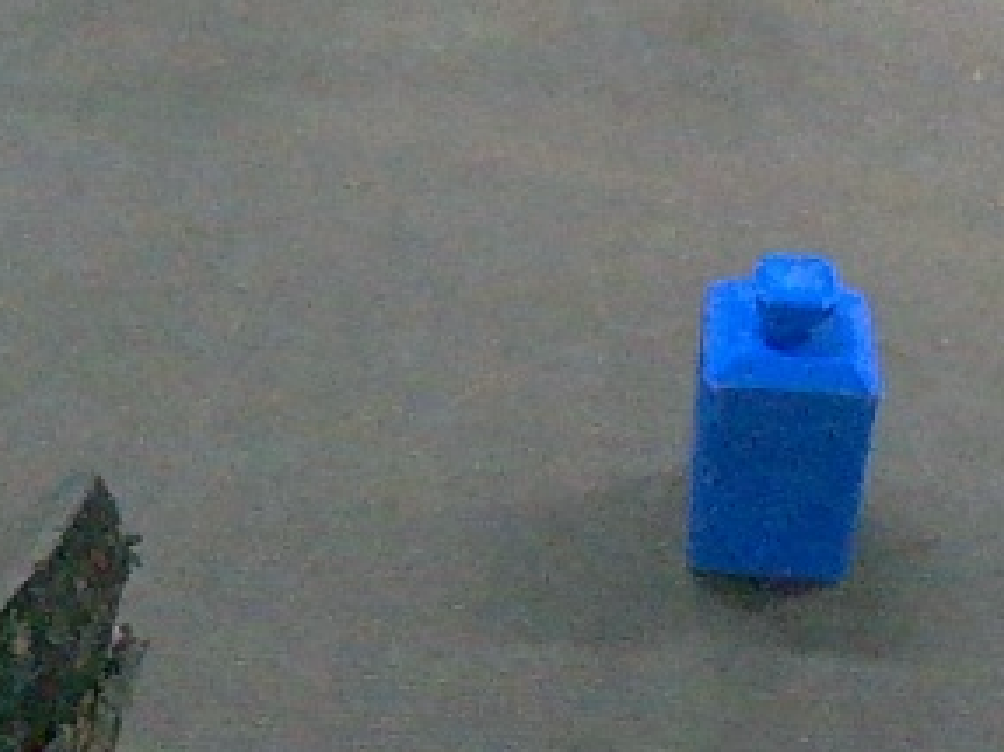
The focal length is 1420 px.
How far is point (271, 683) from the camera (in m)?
0.366
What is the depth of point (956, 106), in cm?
67.7
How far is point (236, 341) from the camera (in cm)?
48.9
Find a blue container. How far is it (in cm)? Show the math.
Pixel: (788, 369)
Endpoints: (699, 412), (874, 423)
Apparent size = sqrt((874 - 699)^2 + (423 - 412)^2) = 175 px
True size ≈ 4.6 cm
Depth = focal length * true size / apparent size = 1420 * 4.6 / 175 = 37.3 cm
